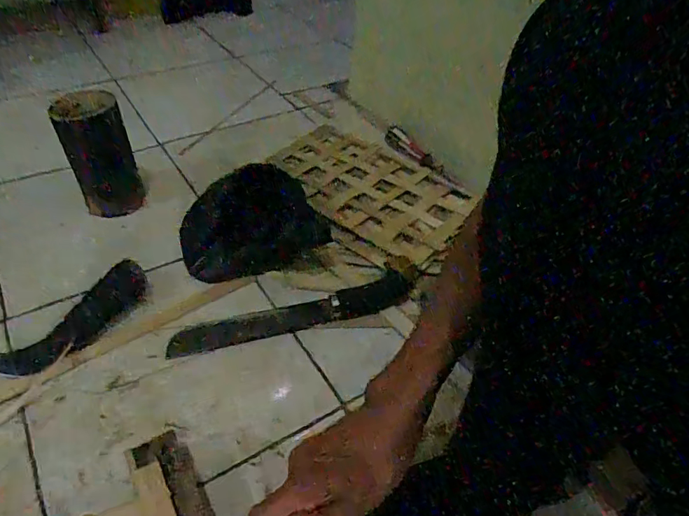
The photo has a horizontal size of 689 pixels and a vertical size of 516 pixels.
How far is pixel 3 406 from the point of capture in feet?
1.523

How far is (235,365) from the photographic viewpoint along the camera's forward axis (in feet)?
1.766

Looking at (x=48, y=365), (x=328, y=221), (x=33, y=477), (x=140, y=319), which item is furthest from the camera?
(x=328, y=221)

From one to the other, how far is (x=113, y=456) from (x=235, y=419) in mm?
122

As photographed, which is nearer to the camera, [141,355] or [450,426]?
[450,426]

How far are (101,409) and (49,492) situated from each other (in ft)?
0.284

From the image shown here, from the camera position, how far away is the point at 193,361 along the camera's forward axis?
53.1 centimetres

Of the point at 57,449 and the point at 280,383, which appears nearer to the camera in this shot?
the point at 57,449

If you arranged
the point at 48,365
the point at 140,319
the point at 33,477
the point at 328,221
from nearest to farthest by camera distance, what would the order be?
1. the point at 33,477
2. the point at 48,365
3. the point at 140,319
4. the point at 328,221

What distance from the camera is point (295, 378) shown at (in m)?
0.536

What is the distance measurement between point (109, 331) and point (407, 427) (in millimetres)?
355

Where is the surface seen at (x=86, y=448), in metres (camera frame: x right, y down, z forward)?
(-0.253, 0.187, 0.448)

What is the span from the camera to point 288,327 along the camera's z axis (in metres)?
0.580

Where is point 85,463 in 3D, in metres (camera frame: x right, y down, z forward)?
(-0.249, 0.198, 0.439)

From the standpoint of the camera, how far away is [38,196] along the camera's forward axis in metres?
0.648

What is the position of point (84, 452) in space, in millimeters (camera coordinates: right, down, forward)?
(-254, 190, 445)

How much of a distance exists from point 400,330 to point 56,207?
509 millimetres

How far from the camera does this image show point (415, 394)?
1.526 ft

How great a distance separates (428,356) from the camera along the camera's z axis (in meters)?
0.458

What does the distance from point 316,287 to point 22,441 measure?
369 mm

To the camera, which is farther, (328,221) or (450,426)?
(328,221)

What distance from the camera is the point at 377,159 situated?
85.1 centimetres

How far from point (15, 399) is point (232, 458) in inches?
9.35
